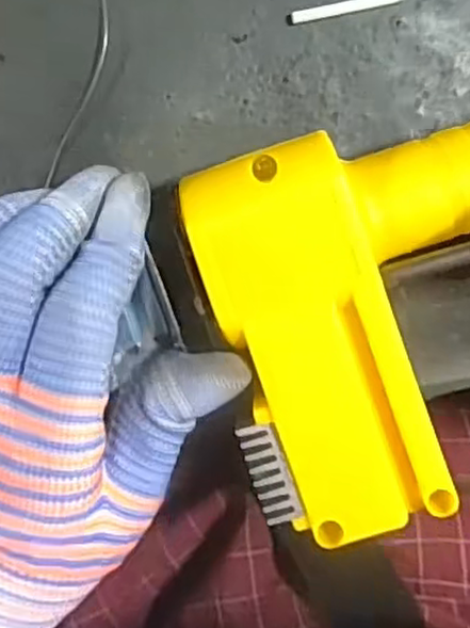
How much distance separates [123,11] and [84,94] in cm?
3.3

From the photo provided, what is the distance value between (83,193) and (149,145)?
0.151 ft

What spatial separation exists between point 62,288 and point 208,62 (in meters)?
0.10

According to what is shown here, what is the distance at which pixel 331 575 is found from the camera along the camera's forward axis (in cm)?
29.5

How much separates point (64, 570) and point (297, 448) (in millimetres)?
75

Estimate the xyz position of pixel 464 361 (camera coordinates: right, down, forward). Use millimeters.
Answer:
(82, 14, 268)

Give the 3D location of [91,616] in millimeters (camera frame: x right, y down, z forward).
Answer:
(-63, 125, 334)

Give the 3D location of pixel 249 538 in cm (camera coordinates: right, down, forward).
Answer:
(0.5, 8.6, 30.9)

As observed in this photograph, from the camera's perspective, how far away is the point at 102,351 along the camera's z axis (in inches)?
7.82

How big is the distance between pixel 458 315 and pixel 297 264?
0.274 feet

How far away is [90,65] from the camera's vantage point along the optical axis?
23.8 cm

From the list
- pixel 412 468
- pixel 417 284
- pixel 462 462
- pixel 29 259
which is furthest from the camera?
pixel 462 462

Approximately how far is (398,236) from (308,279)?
1.16 inches

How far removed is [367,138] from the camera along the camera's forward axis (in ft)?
0.81

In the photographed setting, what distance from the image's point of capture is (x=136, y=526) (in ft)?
0.74

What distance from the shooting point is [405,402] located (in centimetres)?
22.0

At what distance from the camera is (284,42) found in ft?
0.79

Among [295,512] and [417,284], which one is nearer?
[295,512]

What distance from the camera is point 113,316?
7.87 inches

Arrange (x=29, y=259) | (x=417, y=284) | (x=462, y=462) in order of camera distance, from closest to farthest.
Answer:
(x=29, y=259) → (x=417, y=284) → (x=462, y=462)

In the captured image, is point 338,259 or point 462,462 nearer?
point 338,259

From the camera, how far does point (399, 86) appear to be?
0.24 metres
